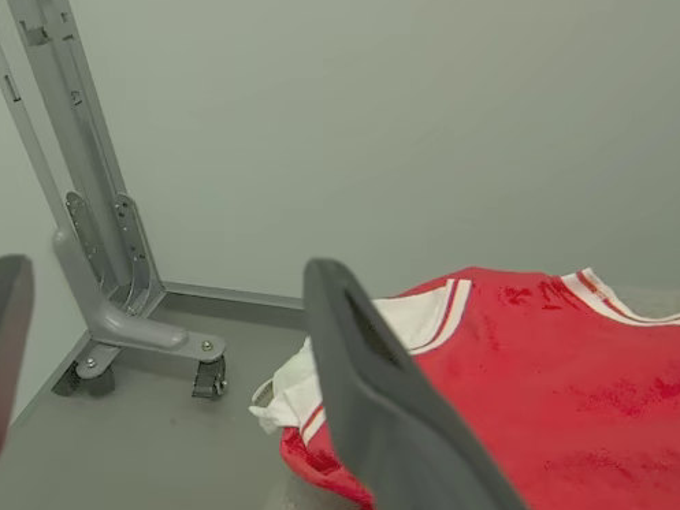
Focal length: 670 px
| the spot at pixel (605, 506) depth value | 30.4 cm |
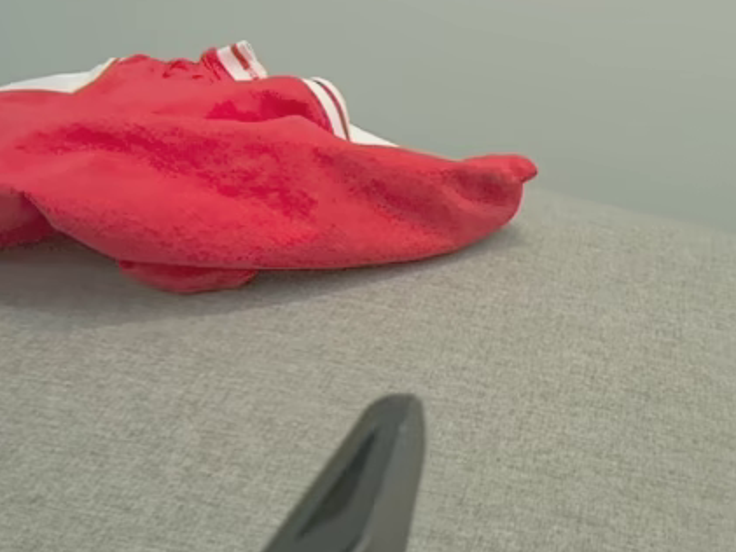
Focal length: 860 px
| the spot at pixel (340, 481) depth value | 9.3 cm |
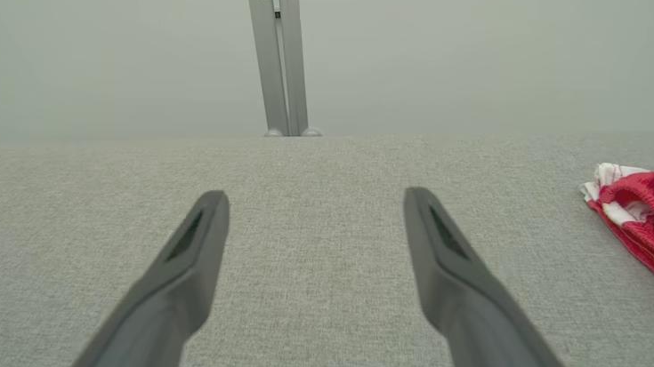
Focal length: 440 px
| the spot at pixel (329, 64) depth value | 71.9 cm |
